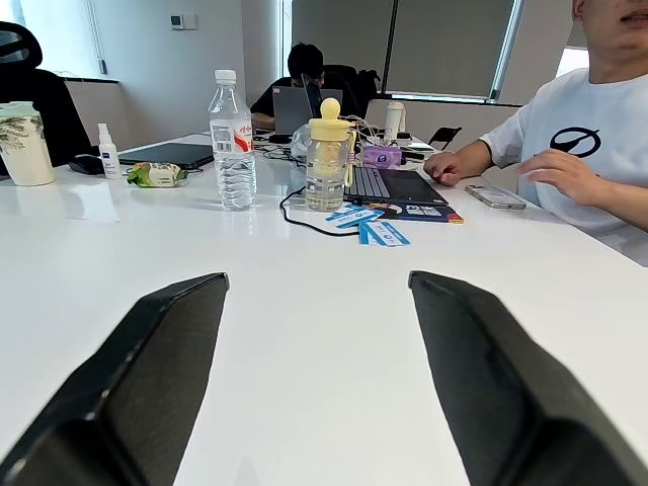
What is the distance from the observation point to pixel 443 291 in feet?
0.262

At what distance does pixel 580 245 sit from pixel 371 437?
567 mm

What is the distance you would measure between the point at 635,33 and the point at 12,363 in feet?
3.337

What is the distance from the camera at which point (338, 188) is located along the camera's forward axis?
60.9 centimetres

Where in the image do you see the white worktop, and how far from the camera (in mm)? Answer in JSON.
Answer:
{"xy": [303, 343], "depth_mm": 278}

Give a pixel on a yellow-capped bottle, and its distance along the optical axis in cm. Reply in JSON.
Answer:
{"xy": [326, 152], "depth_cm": 57.6}

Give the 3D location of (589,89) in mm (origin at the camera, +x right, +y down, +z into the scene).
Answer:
(587, -379, 670)

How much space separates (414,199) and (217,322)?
0.672m

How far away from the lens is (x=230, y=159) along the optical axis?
53.9 cm

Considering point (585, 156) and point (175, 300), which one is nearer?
point (175, 300)

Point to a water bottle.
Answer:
[234, 142]

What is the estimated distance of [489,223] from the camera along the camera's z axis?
2.015ft

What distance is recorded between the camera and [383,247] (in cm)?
47.9

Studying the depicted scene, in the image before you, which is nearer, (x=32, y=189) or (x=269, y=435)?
(x=269, y=435)

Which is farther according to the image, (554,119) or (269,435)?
(554,119)

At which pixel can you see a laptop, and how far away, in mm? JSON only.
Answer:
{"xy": [389, 184], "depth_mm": 812}

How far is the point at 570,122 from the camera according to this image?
709mm

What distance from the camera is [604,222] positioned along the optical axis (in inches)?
25.37

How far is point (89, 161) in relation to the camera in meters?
0.737

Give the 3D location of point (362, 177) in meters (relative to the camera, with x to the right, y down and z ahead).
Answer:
(0.110, -0.233, 0.859)

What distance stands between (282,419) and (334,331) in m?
0.102
